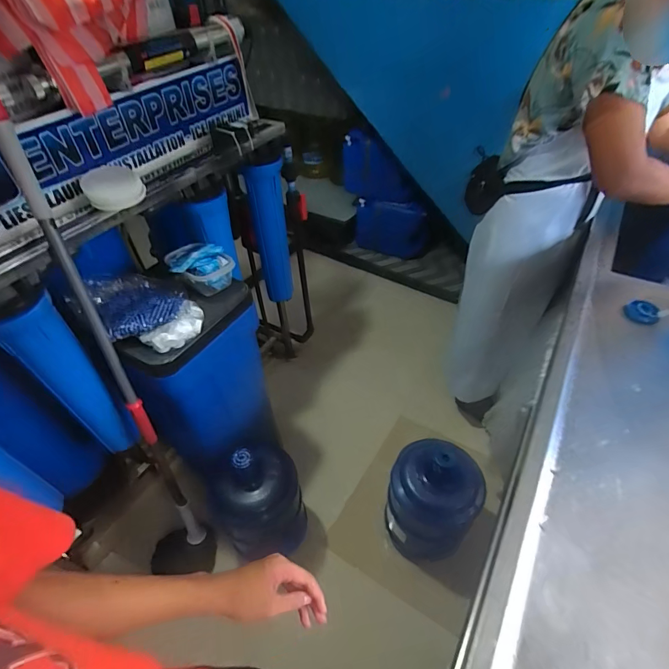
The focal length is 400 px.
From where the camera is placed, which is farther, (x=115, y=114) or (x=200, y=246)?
(x=200, y=246)

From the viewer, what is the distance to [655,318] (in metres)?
0.78

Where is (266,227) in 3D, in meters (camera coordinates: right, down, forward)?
(-0.233, -0.361, 1.367)

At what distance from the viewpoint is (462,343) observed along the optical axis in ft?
4.85

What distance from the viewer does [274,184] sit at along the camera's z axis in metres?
1.16

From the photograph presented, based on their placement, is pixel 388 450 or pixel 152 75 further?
pixel 388 450

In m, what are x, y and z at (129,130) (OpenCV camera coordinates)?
(-0.456, -0.450, 0.894)

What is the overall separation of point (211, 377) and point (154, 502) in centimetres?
68.6

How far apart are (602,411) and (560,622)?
1.080 ft

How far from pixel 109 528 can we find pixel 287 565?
1.21 m

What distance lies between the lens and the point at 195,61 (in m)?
0.94

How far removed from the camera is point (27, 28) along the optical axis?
673mm

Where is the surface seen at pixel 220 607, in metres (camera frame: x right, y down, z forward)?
(-0.131, 0.314, 0.442)

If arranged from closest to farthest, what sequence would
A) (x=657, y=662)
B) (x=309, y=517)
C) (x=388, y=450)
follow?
1. (x=657, y=662)
2. (x=309, y=517)
3. (x=388, y=450)

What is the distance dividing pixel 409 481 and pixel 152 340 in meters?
0.77

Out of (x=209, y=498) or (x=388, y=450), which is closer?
(x=209, y=498)

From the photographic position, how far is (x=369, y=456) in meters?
1.59

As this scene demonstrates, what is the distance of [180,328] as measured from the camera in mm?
867

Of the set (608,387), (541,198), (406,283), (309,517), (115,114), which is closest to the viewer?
(608,387)

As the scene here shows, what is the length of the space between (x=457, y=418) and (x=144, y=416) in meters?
1.16

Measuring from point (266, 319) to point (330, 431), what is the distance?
59.1 cm

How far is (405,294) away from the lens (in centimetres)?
211.3

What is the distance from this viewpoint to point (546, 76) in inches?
33.73
